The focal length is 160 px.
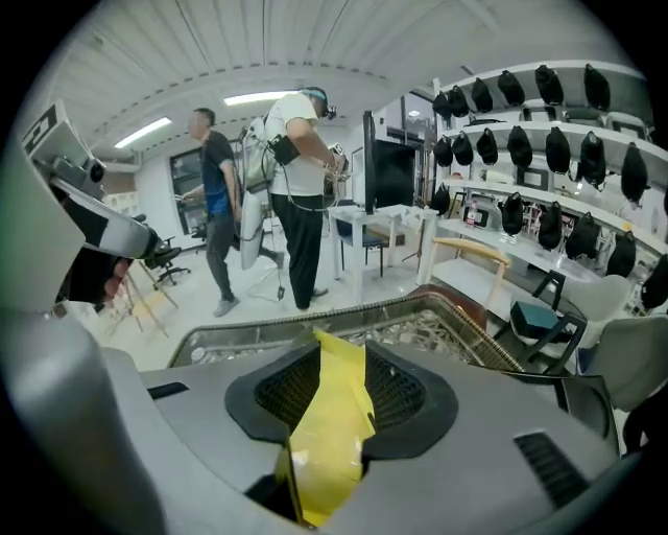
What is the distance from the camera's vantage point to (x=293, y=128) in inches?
20.65

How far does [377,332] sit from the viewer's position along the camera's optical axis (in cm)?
29.0

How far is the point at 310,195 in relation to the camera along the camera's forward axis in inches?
30.99

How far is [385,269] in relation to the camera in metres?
1.867

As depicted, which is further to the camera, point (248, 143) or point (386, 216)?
point (386, 216)

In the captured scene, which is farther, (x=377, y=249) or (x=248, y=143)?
(x=377, y=249)

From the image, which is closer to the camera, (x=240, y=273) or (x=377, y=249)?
(x=240, y=273)

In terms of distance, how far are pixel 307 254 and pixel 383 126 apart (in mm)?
4827

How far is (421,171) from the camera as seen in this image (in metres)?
4.659

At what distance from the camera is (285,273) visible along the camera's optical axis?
75.75 inches

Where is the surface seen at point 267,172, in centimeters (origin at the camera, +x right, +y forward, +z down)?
(-35.1, 66.2, -45.3)

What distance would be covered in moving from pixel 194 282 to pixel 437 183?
3161 millimetres

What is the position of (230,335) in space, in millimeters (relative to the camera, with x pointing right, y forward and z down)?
(-230, 275, 146)

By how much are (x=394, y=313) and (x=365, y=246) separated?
4.036ft

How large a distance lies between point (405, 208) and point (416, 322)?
3.136 ft

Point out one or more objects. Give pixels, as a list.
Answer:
- yellow box [329,419]

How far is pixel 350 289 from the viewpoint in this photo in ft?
5.043

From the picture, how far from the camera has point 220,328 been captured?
0.279 meters
